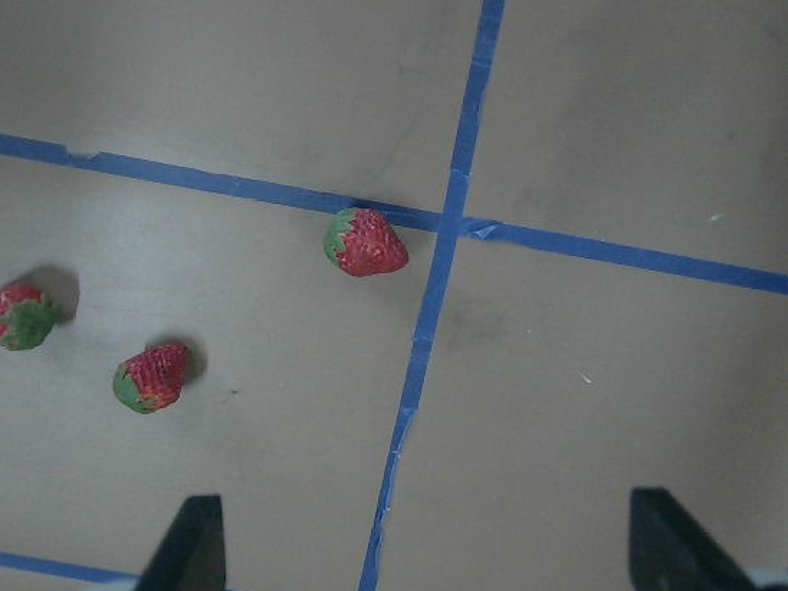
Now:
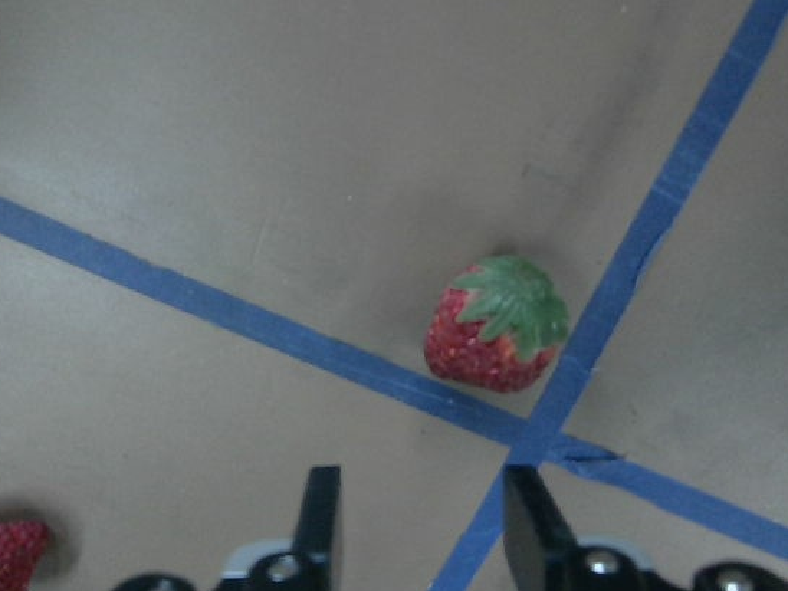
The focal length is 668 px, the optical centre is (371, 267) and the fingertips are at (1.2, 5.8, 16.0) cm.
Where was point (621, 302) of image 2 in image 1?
[474, 131]
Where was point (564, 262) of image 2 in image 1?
[436, 116]
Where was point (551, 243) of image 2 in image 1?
[426, 107]
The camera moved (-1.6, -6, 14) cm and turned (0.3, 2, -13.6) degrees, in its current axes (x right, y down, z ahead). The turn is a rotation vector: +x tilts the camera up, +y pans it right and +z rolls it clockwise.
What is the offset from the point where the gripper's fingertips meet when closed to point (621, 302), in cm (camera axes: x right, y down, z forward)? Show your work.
In image 1: (474, 131)
Lens distortion: small
With the camera's turn undone = (474, 131) rotated by (-0.3, -2, 13.6) degrees = (479, 160)
Shift in x = 479 - 621 = -142 px
Pixels from centre = 479 - 371 = 108 px
Depth = (focal length * move right - pixels from centre * move ahead) / shift = (668 * (-1.6) - 108 * 14) / (-142) = (-1068.8 - 1512) / (-142) = -2580.8 / (-142) = 18.2 cm
Right of the camera = (x - centre x) * depth / focal length = (621 - 371) * 18.2 / 668 = 6.8 cm
Down from the camera = (y - centre y) * depth / focal length = (302 - 267) * 18.2 / 668 = 1.0 cm
From the fingertips = (right, down, depth) - fingertips = (6.8, 1.0, 18.2) - (1.2, 5.8, 16.0) = (5.6, -4.8, 2.2) cm
Would the fingertips close on that exact spot? no
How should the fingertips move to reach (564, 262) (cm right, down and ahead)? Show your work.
In image 1: (436, 116)
Lens distortion: small
With the camera's turn undone = (436, 116) rotated by (-0.3, -2, 13.6) degrees = (446, 137)
Shift in y = 137 - 262 = -125 px
Pixels from centre = 137 - 267 = -130 px
Depth = (focal length * move down - pixels from centre * move ahead) / shift = (668 * (-6) - (-130) * 14) / (-125) = (-4008 - (-1820)) / (-125) = -2188 / (-125) = 17.5 cm
Right of the camera = (x - centre x) * depth / focal length = (564 - 371) * 17.5 / 668 = 5.1 cm
Down from the camera = (y - centre y) * depth / focal length = (262 - 267) * 17.5 / 668 = -0.1 cm
From the fingertips = (right, down, depth) - fingertips = (5.1, -0.1, 17.5) - (1.2, 5.8, 16.0) = (3.9, -5.9, 1.5) cm
Would the fingertips close on that exact spot? no
